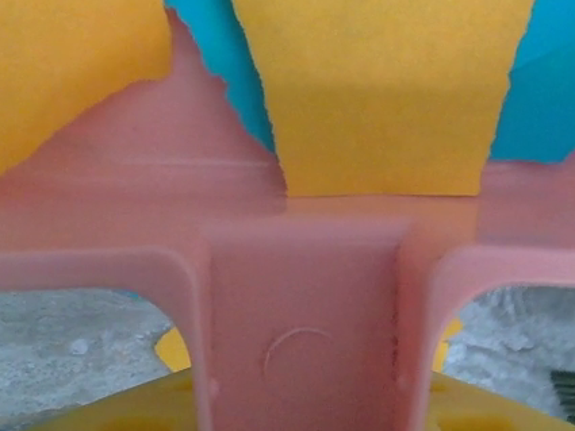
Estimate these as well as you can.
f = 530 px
Has point [217, 154] got more than 4 centimetres of space between it and the camera? Return a boolean.

True

How far is point [397, 224] to point [570, 192]? Roughly is fine. Spell it out.

Three centimetres.

From the camera, how far is point [570, 192]? Roughly is fine. Spell it out.

Eight centimetres.

how far is it point [173, 395] to point [394, 430]
Roughly is fine. Spell it out.

Three centimetres.

Point [409, 74] — depth? Roughly is fine. Spell it out.

Seven centimetres.

